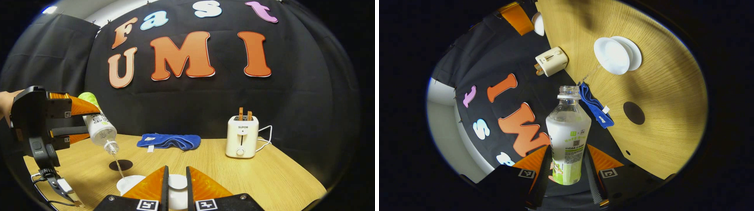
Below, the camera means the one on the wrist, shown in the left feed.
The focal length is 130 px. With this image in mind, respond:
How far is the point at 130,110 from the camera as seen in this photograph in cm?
77.0

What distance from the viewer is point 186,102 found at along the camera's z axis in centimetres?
67.3

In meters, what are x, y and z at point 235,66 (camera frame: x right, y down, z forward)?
(0.245, -0.224, 0.566)

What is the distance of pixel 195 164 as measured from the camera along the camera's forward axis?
0.40m

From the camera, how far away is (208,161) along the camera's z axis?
0.41 m

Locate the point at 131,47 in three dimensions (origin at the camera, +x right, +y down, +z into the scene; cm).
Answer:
(-40.9, -51.6, 77.0)

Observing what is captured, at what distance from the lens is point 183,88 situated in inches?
26.33

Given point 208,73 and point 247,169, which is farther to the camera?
point 208,73

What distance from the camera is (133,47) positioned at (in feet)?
2.50

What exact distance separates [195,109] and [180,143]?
219 millimetres

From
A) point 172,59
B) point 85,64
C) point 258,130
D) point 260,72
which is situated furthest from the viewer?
point 85,64

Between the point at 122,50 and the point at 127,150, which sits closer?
the point at 127,150

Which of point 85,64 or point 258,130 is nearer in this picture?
point 258,130

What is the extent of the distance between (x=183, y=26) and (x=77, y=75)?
1071 mm

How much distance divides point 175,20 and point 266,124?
92.7 centimetres

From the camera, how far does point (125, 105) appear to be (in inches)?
30.64

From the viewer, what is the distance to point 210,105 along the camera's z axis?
0.64 metres

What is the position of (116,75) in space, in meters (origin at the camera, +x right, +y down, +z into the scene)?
(-0.535, -0.270, 0.801)

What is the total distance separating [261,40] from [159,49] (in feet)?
2.02

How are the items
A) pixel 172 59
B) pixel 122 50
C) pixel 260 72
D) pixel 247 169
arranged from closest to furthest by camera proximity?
pixel 247 169 < pixel 260 72 < pixel 172 59 < pixel 122 50

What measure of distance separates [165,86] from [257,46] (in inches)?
22.89

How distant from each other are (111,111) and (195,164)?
0.77 m

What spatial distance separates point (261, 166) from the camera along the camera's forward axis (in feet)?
1.00
